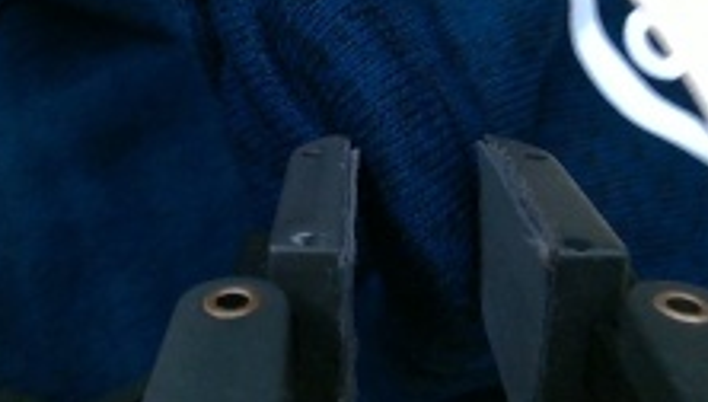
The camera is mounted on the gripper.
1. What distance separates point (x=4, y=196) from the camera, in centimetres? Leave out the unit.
20.0
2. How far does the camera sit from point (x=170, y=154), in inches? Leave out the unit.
8.1
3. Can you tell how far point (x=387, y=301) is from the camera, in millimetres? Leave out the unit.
115
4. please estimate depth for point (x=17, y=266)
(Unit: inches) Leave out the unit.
7.5
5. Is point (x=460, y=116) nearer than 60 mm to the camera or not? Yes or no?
No.
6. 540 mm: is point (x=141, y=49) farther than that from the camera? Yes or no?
No.
